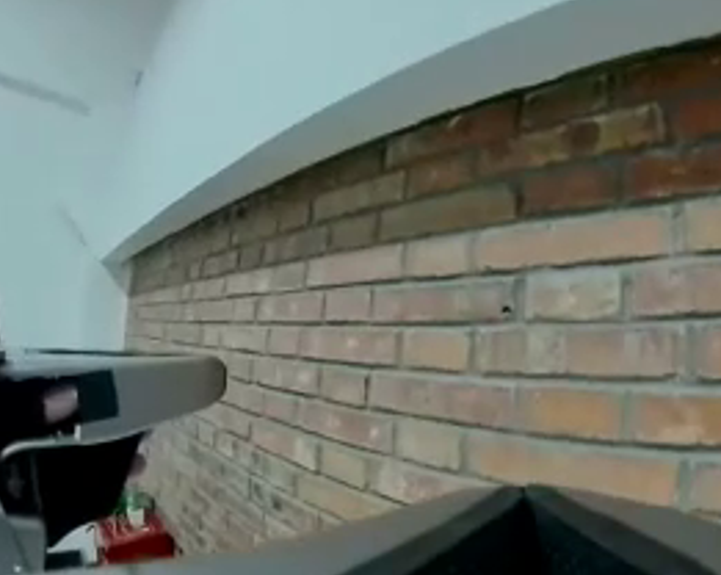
* **nearest pick (point (631, 244), point (697, 366)):** point (697, 366)
* **sensor-to-point (542, 302) distance:** 39 centimeters
* **measured distance point (167, 396) to point (476, 186):** 40 centimeters
* **closer to viewer point (167, 396) vs point (542, 225):** point (167, 396)
* **point (476, 186) z-depth:** 48 centimeters
